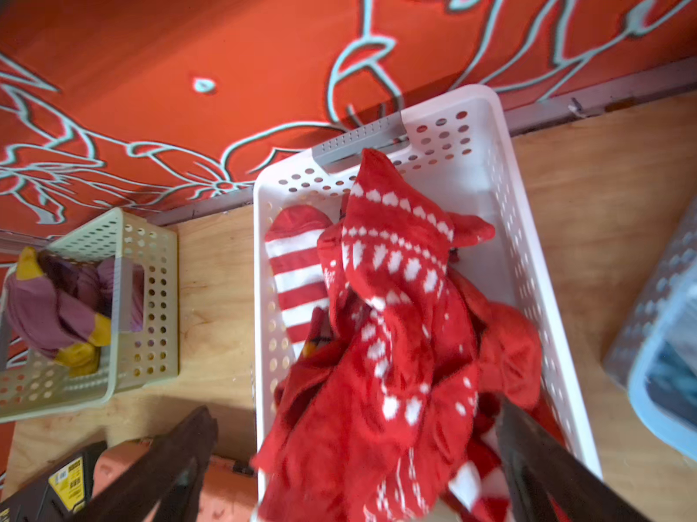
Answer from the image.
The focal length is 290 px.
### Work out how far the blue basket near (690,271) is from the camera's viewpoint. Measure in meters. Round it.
0.14m

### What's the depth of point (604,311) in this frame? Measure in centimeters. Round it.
21cm

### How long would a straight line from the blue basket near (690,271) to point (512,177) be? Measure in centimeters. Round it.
9cm

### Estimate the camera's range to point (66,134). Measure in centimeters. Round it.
31cm

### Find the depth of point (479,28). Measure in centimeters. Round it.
21cm

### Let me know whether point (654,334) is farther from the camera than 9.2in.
no

